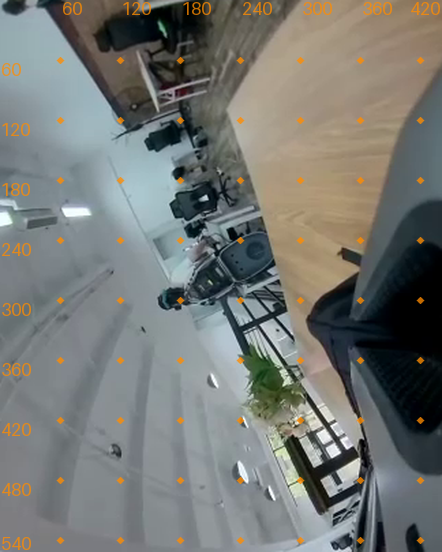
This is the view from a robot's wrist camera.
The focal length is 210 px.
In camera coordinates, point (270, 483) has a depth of 367 cm.
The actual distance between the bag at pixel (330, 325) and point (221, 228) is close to 194 cm.
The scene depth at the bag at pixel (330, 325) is 12 cm.
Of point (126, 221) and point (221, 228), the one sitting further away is point (126, 221).
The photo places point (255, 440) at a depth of 470 cm.
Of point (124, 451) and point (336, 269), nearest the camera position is point (336, 269).
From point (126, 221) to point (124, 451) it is 515 cm.
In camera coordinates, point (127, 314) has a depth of 542 cm.
